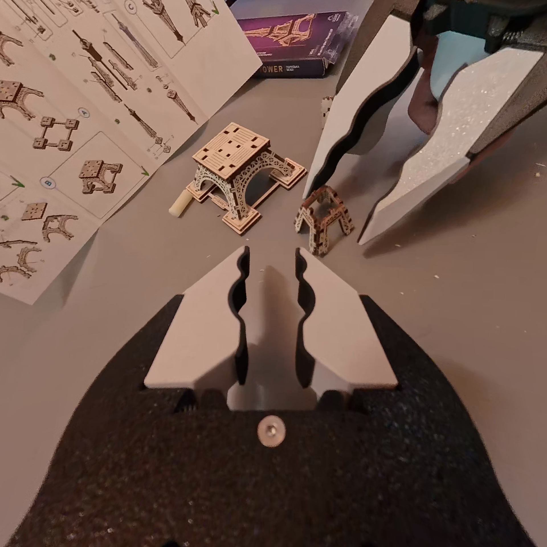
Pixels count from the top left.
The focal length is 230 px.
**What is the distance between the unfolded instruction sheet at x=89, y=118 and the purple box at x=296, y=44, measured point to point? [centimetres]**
22.8 cm

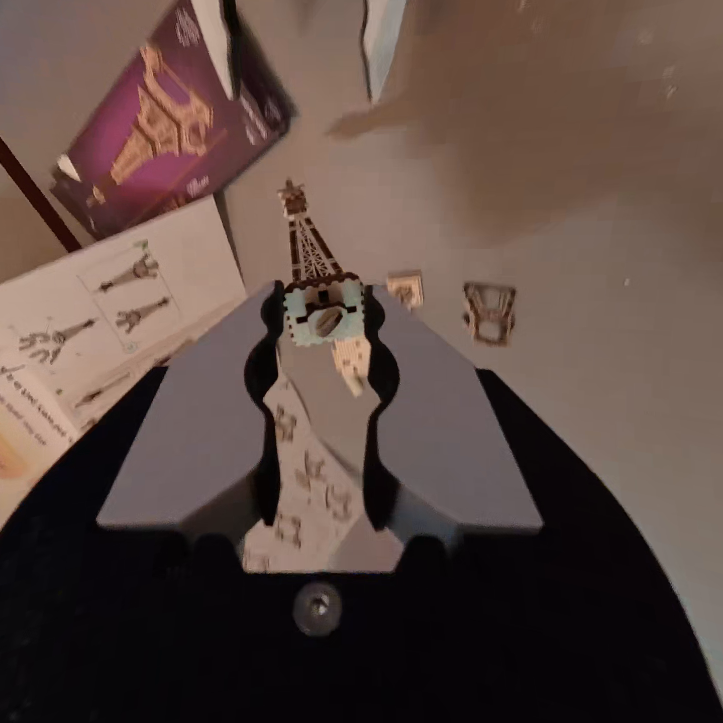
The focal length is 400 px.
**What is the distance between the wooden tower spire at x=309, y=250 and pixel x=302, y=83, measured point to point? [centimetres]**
15.8 cm

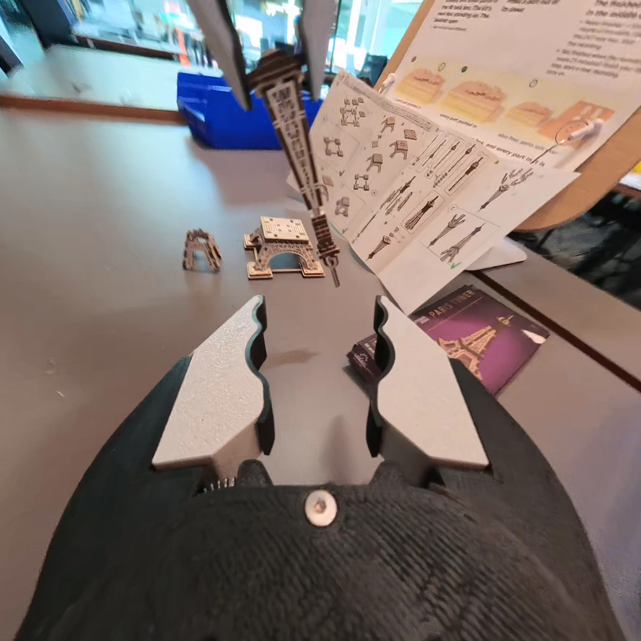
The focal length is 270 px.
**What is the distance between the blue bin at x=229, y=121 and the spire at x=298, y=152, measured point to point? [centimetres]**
54.2 cm

